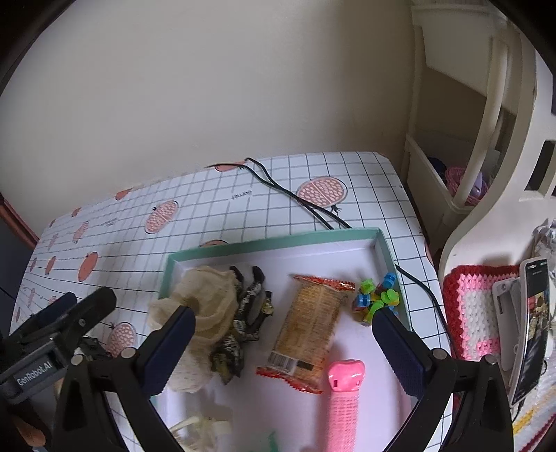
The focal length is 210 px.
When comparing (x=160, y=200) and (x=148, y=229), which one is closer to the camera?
(x=148, y=229)

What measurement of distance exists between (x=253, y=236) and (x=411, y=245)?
0.185m

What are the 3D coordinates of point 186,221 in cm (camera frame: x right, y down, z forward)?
(-14.0, -3.4, 29.0)

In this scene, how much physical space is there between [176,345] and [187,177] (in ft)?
1.147

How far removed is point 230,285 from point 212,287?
16 mm

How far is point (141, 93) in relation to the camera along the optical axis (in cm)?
27.7

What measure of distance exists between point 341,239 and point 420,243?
100mm

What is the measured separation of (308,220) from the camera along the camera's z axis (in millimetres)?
253

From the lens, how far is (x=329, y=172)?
0.298 meters

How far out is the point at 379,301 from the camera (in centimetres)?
14.4

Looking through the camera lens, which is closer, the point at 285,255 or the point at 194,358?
the point at 194,358

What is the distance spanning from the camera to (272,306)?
0.594ft

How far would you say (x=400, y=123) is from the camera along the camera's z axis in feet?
1.061

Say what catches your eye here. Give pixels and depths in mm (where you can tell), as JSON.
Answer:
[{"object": "phone", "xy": [531, 313]}, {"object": "crocheted mat", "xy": [469, 313]}, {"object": "cream lace cloth", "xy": [204, 305]}, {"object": "cracker packet", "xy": [307, 331], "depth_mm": 154}, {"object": "teal-rimmed white tray", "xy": [274, 239], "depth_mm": 206}, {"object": "pink brush", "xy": [342, 400], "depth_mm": 118}]

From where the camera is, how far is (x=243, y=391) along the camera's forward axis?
0.152 m

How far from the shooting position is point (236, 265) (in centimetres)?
22.4

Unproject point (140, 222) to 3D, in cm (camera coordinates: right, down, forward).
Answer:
(-25.0, -4.0, 31.5)

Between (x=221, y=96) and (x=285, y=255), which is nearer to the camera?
(x=285, y=255)
